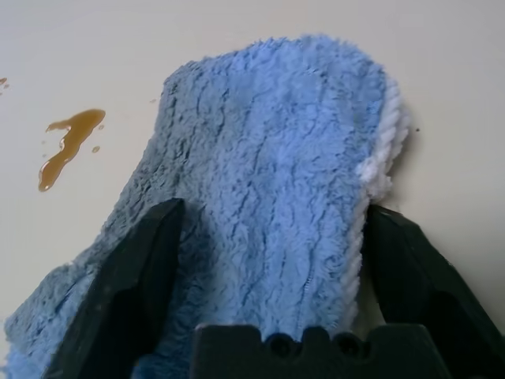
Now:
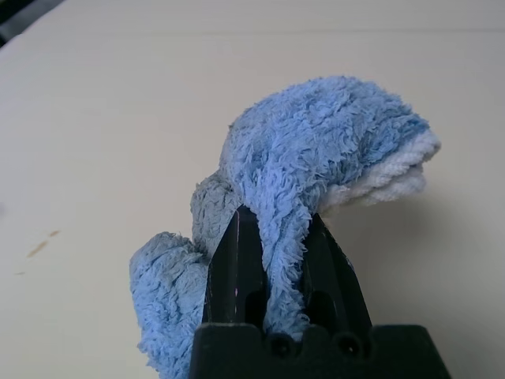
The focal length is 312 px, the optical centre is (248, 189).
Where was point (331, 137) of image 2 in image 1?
moved
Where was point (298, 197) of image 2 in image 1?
moved
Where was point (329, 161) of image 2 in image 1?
moved
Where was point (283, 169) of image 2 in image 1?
moved
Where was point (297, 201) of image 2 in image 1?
moved
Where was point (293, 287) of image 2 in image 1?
moved
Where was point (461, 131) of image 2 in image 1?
out of view
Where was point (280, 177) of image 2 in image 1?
moved
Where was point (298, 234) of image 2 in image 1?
moved
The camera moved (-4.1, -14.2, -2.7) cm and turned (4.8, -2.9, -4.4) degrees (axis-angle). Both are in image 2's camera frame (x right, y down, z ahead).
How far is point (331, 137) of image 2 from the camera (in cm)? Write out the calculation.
In image 1: it moved, so can't triangulate
Depth by eye ≈ 9.8 cm
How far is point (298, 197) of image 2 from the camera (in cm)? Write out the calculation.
In image 1: it moved, so can't triangulate
Depth by eye ≈ 9.2 cm
